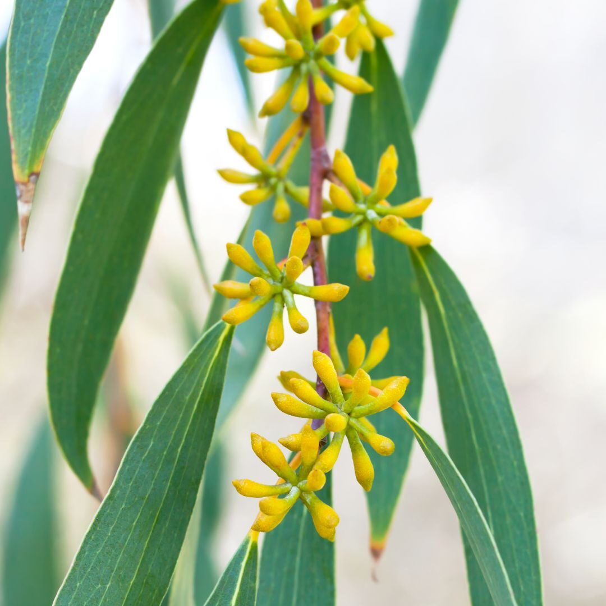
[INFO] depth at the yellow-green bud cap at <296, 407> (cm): 15.7
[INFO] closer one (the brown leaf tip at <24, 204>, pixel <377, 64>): brown leaf tip at <24, 204>
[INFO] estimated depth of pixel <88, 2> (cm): 17.4
